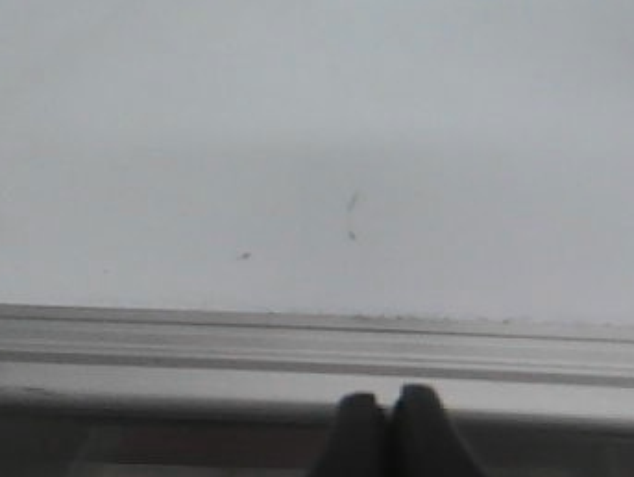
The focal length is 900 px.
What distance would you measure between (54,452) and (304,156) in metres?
0.087

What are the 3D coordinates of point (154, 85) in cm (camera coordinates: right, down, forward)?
(-3.5, -3.3, 19.7)

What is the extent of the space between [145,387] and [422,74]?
0.279ft

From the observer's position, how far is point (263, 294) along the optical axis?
7.33 inches

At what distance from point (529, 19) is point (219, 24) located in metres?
0.067

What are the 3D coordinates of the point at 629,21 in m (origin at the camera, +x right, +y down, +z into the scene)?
(0.065, -0.045, 0.184)

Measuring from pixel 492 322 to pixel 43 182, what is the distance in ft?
0.324

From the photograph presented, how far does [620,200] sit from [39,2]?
13.2 centimetres

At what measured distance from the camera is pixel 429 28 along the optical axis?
0.190 meters

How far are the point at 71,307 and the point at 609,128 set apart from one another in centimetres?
11.6

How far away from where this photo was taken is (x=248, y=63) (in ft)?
0.640

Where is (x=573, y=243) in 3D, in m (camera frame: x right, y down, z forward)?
(0.052, 0.001, 0.179)

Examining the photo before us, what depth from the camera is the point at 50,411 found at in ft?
0.614

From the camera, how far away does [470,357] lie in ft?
0.581

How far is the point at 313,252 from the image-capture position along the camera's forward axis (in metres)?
0.187

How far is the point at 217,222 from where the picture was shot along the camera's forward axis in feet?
0.626

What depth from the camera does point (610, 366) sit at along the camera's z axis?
0.172 meters

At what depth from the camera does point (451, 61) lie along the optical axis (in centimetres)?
18.8
